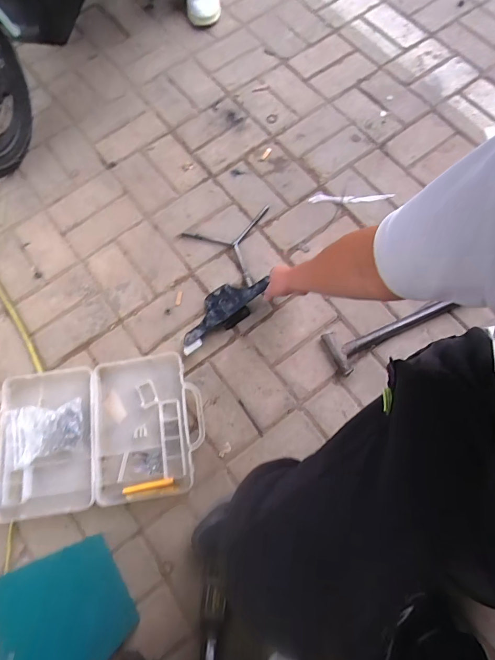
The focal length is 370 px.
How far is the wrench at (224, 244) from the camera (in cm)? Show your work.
Edges: (179, 235), (269, 207)
Physical span across the line of sight ≈ 23.4 cm
Span in the image = √((269 − 179)² + (235 − 207)²) = 94 px
Depth = focal length × physical span / span in the image = 370 × 23.4 / 94 = 92.1 cm
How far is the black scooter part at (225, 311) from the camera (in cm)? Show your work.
Edges: (184, 336), (268, 277)
Physical span across the line of sight ≈ 23.2 cm
Span in the image = √((268 − 184)² + (336 − 277)²) = 103 px
Depth = focal length × physical span / span in the image = 370 × 23.2 / 103 = 83.3 cm
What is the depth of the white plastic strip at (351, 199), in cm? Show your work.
Edges: (310, 197), (393, 198)
Physical span across the line of sight ≈ 21.1 cm
Span in the image = √((393 − 310)² + (198 − 197)²) = 83 px
Depth = focal length × physical span / span in the image = 370 × 21.1 / 83 = 94.1 cm
